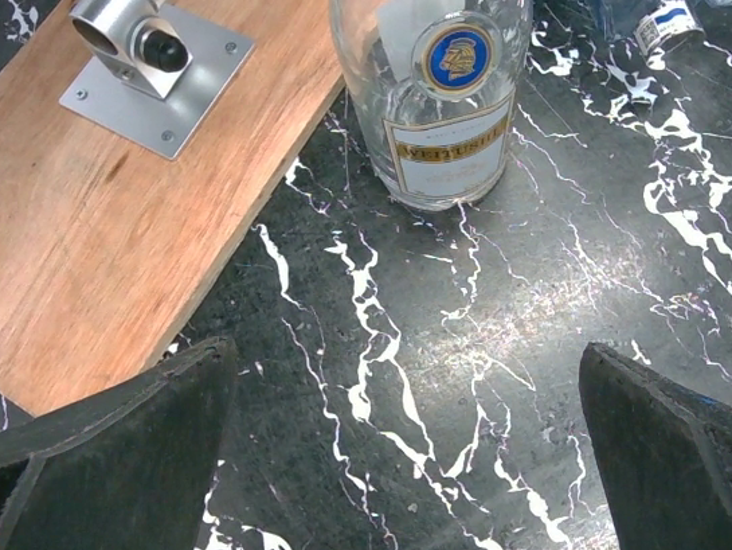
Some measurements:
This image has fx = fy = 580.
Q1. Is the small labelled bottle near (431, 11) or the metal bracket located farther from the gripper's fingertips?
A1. metal bracket

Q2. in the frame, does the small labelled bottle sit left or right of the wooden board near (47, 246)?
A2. right

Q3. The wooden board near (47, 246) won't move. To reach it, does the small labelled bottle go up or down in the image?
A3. down

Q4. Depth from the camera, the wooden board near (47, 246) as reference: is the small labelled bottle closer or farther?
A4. closer

